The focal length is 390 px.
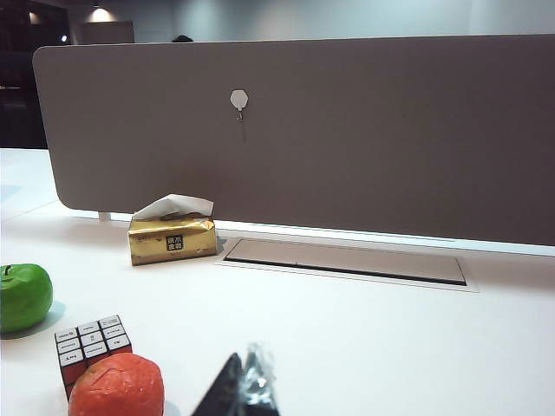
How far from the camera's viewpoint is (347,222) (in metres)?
0.706

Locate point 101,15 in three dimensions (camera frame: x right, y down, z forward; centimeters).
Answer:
(-177.7, -188.7, 389.9)

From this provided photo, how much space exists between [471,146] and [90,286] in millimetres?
606

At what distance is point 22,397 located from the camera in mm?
368

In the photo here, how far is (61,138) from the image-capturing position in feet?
2.573

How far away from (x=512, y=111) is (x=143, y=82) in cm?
60.6

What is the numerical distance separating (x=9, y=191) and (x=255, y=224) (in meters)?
0.731

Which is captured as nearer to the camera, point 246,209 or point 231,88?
point 231,88

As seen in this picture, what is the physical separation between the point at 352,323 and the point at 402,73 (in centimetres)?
38.0

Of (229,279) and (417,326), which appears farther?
(229,279)

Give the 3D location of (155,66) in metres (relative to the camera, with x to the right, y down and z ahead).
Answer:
(-0.221, -0.245, 0.691)

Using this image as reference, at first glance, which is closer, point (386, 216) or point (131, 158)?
point (386, 216)

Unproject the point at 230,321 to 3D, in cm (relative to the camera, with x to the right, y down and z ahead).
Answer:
(-6.4, 14.0, 48.4)

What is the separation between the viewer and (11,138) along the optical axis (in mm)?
2591

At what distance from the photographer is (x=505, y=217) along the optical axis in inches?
25.21

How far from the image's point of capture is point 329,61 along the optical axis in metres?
0.623

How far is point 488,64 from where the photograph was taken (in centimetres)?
57.2

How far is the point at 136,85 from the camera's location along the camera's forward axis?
711 mm

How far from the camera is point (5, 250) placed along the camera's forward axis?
27.22 inches

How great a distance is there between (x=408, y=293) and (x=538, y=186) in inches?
10.88

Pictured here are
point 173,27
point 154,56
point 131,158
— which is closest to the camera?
point 154,56

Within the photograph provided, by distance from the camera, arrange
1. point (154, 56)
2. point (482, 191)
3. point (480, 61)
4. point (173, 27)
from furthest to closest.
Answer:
point (173, 27)
point (154, 56)
point (482, 191)
point (480, 61)

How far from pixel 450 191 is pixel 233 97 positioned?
39.4cm
